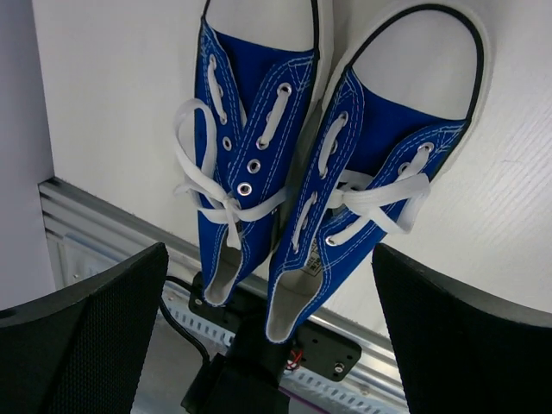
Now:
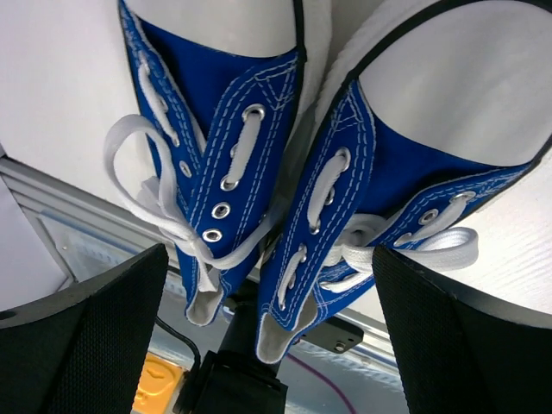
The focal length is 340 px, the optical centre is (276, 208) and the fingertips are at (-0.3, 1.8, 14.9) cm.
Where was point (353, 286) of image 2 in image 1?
[353, 237]
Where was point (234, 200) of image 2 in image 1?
[264, 160]
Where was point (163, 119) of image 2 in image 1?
[218, 102]
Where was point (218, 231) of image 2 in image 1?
[249, 185]
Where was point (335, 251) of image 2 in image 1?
[338, 195]
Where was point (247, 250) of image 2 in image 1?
[270, 207]
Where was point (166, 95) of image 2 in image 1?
[224, 82]
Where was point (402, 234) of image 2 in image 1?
[387, 182]
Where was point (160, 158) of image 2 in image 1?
[207, 137]
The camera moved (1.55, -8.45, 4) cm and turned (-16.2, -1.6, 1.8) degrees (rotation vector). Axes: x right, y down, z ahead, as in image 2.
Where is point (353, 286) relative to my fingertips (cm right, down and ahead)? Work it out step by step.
In image 1: (353, 237)
Lens distortion: small
Corrected for the turn = (353, 237) rotated by (16.2, 1.6, -1.8) degrees = (364, 137)
Disparity in y = 137 - 286 = -149 px
Pixels from centre = 137 - 208 = -71 px
Depth = (focal length · move down - pixels from centre · move ahead) / disparity = (340 · (-8.45) - (-71) · 4) / (-149) = (-2873 - (-284)) / (-149) = -2589 / (-149) = 17.4 cm
Right of the camera = (x - centre x) · depth / focal length = (353 - 276) · 17.4 / 340 = 3.9 cm
Down from the camera = (y - centre y) · depth / focal length = (286 - 208) · 17.4 / 340 = 4.0 cm
From the fingertips = (right, down, depth) - fingertips = (3.9, 4.0, 17.4) - (-0.3, 1.8, 14.9) = (4.2, 2.2, 2.5) cm
Would the fingertips close on that exact spot? no
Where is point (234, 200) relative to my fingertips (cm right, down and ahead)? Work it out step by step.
In image 1: (264, 160)
Lens distortion: small
Corrected for the turn = (264, 160) rotated by (16.2, 1.6, -1.8) degrees = (270, 55)
Disparity in y = 55 - 200 = -145 px
Pixels from centre = 55 - 208 = -153 px
Depth = (focal length · move down - pixels from centre · move ahead) / disparity = (340 · (-8.45) - (-153) · 4) / (-145) = (-2873 - (-612)) / (-145) = -2261 / (-145) = 15.6 cm
Right of the camera = (x - centre x) · depth / focal length = (234 - 276) · 15.6 / 340 = -1.9 cm
Down from the camera = (y - centre y) · depth / focal length = (200 - 208) · 15.6 / 340 = -0.4 cm
From the fingertips = (right, down, depth) - fingertips = (-1.9, -0.4, 15.6) - (-0.3, 1.8, 14.9) = (-1.6, -2.2, 0.7) cm
Would the fingertips close on that exact spot? no
